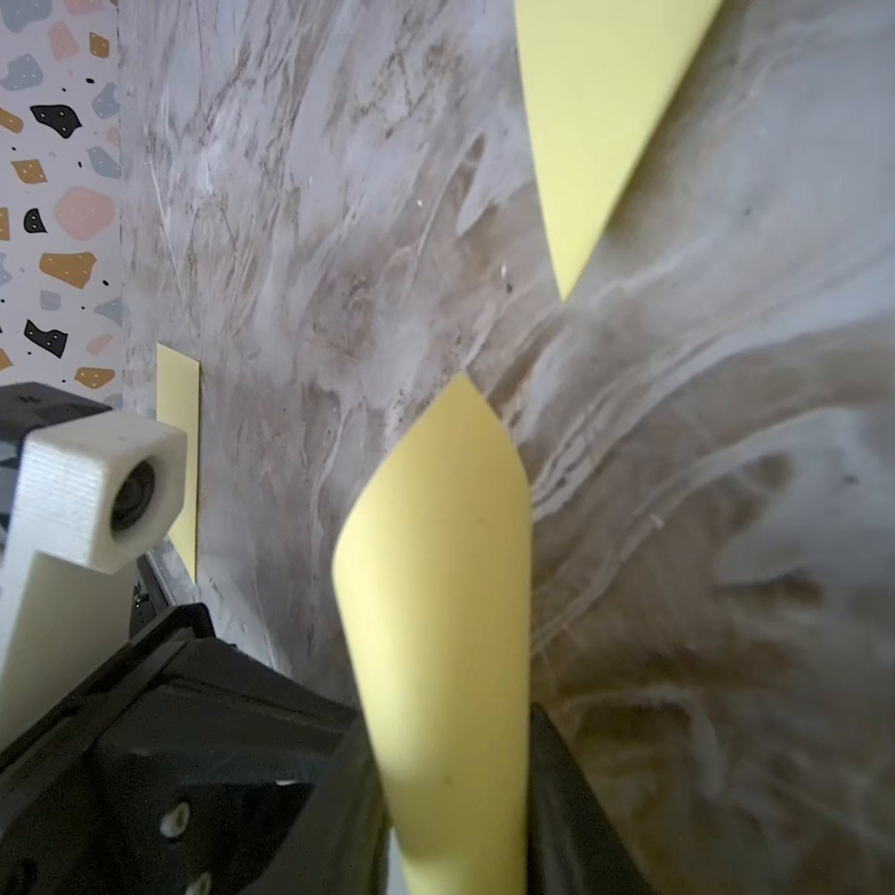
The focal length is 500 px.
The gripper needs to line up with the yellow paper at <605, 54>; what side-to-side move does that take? Right: 2.3 cm
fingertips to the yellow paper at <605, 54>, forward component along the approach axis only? Approx. 3.3 cm
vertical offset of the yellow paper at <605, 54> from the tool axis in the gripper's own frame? Up: 10.4 cm
